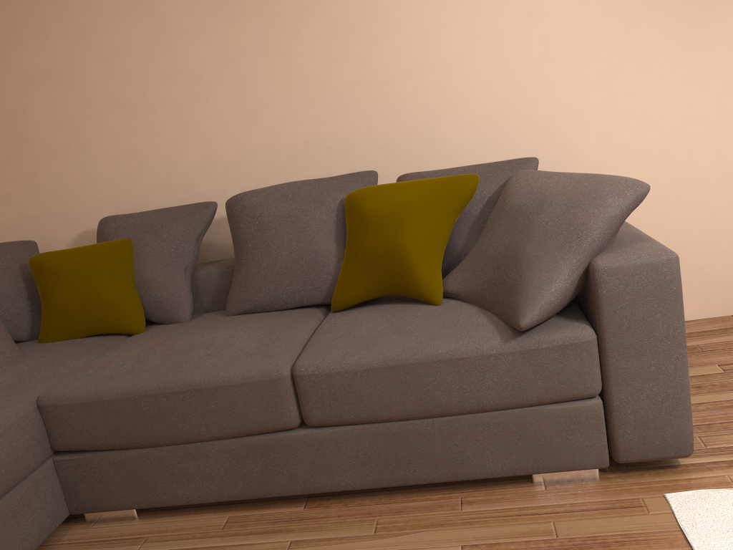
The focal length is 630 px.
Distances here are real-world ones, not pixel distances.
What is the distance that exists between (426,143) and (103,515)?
7.52 ft

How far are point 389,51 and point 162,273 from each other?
161 centimetres

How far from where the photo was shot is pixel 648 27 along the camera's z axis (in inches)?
121

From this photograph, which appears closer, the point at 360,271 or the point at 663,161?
the point at 360,271

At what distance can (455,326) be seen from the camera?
222 cm

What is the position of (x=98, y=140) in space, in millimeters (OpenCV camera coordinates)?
(-1522, -766, 3604)

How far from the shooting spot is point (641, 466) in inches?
85.9

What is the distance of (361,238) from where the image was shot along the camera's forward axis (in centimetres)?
264

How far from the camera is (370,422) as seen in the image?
2.20 m

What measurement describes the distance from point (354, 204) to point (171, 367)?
1.01 metres

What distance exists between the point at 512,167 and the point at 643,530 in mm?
1454

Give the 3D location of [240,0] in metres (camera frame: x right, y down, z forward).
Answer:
(-0.66, -1.43, 3.31)

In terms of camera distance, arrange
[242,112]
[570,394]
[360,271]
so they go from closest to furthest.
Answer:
[570,394] < [360,271] < [242,112]

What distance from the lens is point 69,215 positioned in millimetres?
3740

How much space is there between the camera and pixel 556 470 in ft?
7.02

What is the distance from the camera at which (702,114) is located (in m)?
3.14

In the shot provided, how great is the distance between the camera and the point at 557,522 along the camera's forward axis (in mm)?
1974

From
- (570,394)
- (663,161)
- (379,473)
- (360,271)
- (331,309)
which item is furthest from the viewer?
(663,161)

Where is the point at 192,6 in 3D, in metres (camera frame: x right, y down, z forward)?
(-0.92, -1.42, 3.36)

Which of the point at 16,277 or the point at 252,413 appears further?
the point at 16,277

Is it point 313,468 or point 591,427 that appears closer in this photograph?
point 591,427

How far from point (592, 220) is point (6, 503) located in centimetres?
217

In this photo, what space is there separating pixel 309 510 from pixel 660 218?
2296 millimetres
